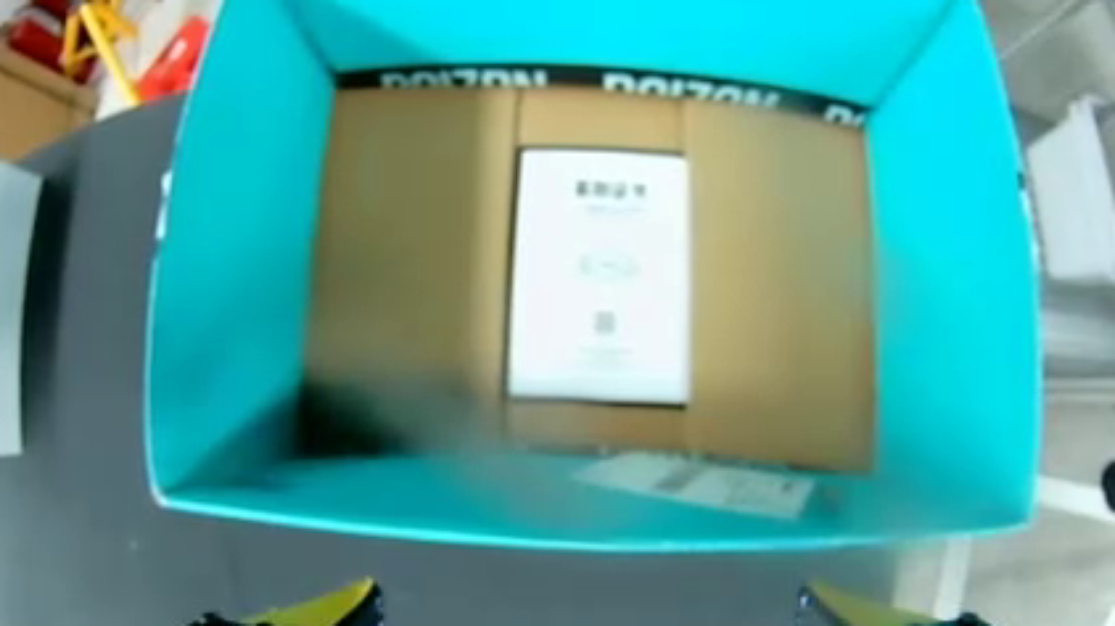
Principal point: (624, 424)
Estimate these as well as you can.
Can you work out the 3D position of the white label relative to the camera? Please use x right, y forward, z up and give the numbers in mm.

[5, 347, 77]

